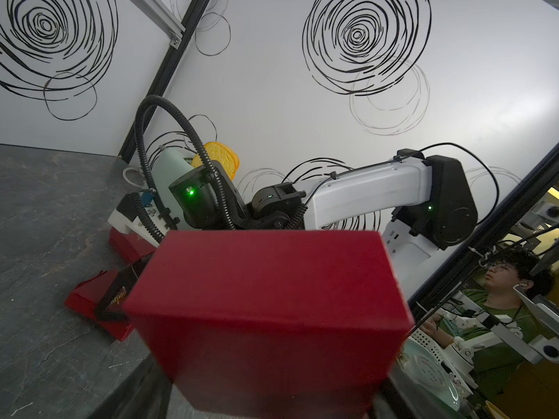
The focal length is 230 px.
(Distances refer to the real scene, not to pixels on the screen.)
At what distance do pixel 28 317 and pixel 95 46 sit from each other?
1.873 ft

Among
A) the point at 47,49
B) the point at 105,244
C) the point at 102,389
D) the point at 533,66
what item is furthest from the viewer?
the point at 533,66

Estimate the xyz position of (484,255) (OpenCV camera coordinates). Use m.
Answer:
(0.533, 0.111, 0.647)

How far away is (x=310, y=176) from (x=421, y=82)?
35.6 cm

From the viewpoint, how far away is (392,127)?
0.656 m

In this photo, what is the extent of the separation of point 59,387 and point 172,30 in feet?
2.587

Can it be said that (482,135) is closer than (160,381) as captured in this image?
No

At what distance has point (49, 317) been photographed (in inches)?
10.73

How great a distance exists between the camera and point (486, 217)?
2.129ft

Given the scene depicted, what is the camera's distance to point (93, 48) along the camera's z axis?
52.9 cm

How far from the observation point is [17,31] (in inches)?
16.16

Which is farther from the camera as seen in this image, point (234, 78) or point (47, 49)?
point (234, 78)

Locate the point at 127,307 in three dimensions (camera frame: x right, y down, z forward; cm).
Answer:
(-4.1, 2.5, 6.1)

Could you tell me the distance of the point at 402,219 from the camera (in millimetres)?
388

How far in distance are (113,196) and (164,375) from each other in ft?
2.003

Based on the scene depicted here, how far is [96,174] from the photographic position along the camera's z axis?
0.578m

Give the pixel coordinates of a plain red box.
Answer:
(269, 308)

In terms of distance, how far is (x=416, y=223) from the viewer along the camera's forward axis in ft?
1.183
